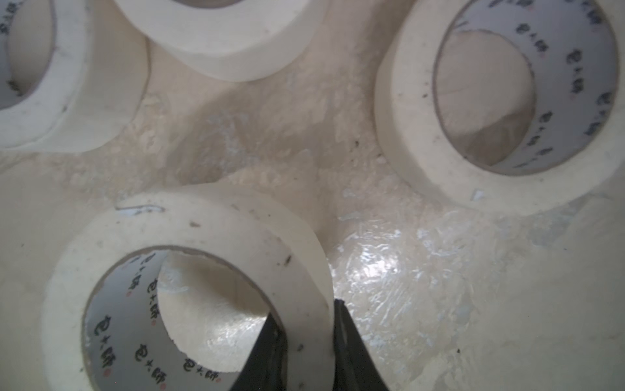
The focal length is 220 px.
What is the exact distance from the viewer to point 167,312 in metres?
0.160

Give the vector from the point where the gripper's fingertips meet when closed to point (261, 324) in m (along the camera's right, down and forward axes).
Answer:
(-0.034, 0.037, 0.062)

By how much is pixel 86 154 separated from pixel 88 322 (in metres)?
0.117

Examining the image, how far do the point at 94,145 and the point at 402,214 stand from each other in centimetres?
20.5

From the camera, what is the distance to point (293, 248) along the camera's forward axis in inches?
3.03

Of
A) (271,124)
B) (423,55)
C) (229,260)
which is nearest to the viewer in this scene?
(229,260)

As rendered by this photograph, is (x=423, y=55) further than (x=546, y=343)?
No

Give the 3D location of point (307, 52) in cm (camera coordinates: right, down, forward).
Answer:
(-0.1, -8.1, 13.5)

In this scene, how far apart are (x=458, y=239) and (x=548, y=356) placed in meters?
0.100

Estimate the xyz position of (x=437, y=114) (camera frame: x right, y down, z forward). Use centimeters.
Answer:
(6.0, -3.4, 10.2)

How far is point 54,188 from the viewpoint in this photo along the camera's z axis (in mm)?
154

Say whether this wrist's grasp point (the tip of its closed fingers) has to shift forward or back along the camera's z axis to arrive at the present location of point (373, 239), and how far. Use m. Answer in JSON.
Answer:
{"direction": "forward", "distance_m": 0.051}

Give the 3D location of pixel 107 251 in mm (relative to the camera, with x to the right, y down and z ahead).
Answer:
(-74, 20, 80)

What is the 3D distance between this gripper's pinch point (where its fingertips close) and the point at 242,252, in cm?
4.4

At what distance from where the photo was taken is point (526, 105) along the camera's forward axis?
0.436ft

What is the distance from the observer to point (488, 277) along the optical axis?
0.478 ft

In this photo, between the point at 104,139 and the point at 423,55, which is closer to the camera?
the point at 423,55

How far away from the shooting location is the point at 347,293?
151 mm

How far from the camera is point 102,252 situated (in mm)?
80

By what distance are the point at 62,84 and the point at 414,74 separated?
0.564 ft

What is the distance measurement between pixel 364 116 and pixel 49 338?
17.6cm

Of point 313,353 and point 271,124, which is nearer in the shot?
point 313,353

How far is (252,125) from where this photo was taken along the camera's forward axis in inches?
5.60

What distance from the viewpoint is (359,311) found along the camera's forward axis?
15.2 cm

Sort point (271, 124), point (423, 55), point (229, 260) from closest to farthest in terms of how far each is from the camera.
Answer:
point (229, 260)
point (423, 55)
point (271, 124)

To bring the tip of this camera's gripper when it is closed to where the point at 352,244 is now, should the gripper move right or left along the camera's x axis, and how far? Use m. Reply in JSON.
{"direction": "right", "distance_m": 0.029}

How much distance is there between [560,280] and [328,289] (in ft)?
0.558
